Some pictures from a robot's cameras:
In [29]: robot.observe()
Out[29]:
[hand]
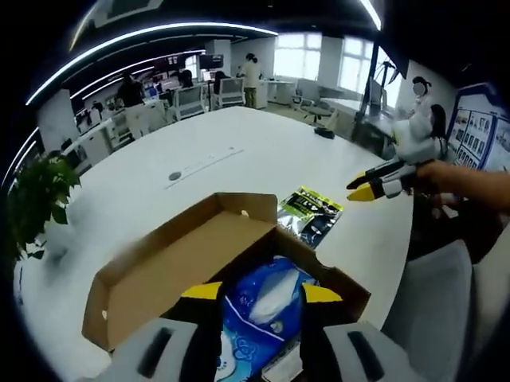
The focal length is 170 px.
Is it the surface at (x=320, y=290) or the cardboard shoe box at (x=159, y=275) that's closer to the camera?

the surface at (x=320, y=290)

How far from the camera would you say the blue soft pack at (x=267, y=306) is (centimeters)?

17.5 centimetres

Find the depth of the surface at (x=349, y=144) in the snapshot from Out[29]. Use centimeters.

64.9 centimetres

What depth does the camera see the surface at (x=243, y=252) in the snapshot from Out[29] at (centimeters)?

18.8 centimetres

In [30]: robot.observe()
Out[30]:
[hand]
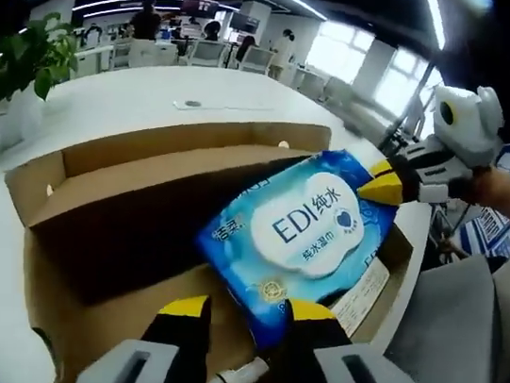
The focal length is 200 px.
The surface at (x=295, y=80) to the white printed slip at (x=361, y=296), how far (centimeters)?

472.1 centimetres

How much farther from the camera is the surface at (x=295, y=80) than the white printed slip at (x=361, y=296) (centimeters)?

382.5 centimetres

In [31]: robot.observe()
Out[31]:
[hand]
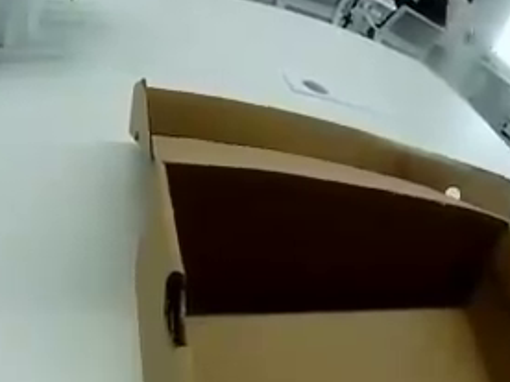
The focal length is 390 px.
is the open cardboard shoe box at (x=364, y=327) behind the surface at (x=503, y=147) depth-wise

no

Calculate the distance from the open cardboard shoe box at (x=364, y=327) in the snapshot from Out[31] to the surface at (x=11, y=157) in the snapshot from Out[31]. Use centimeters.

30.1 centimetres

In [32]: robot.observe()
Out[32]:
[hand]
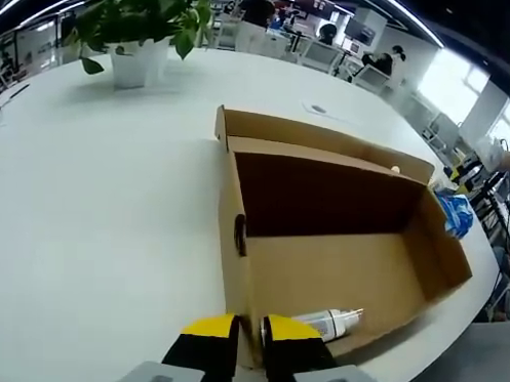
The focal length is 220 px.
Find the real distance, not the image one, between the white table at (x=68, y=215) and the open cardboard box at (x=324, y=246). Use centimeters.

31.1 centimetres

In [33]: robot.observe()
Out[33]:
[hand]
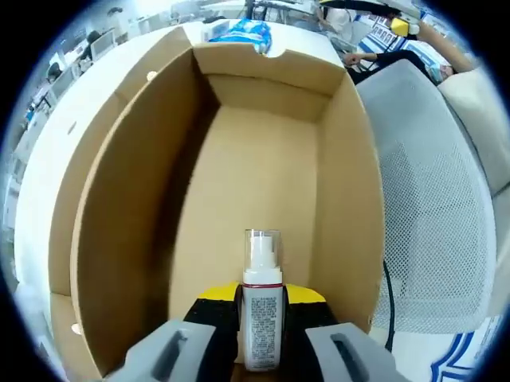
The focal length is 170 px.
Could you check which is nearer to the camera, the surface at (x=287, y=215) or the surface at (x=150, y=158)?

the surface at (x=150, y=158)

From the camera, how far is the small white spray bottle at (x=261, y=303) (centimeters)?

10.2 centimetres

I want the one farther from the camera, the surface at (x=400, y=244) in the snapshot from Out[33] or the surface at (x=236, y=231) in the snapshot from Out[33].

the surface at (x=400, y=244) in the snapshot from Out[33]

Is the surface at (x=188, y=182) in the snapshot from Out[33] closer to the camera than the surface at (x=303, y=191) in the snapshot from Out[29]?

yes

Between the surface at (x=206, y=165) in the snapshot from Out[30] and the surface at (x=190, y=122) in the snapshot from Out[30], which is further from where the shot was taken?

the surface at (x=190, y=122) in the snapshot from Out[30]

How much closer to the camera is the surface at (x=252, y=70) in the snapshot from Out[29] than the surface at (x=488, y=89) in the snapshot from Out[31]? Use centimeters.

149.5 centimetres

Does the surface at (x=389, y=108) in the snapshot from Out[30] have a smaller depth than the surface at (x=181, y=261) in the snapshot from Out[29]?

no

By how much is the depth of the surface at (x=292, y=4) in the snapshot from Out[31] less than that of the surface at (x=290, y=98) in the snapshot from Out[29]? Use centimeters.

111.9 centimetres

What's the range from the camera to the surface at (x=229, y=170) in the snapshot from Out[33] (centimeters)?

15.6 centimetres

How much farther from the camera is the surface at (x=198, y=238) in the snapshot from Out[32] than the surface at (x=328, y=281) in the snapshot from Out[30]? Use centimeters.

8.6 centimetres

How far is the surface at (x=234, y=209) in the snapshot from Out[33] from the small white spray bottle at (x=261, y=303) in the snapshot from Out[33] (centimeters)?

8.2 centimetres

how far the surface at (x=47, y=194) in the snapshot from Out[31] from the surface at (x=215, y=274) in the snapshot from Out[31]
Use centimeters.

14.0 centimetres

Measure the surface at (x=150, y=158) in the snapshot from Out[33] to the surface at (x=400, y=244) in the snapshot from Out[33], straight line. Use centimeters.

30.7 centimetres

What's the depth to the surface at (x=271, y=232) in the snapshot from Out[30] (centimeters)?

13.9 centimetres

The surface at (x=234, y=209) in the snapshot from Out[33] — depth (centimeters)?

14.8 centimetres

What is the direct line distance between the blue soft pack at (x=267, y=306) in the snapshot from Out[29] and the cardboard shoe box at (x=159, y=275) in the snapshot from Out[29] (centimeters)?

15.4 centimetres

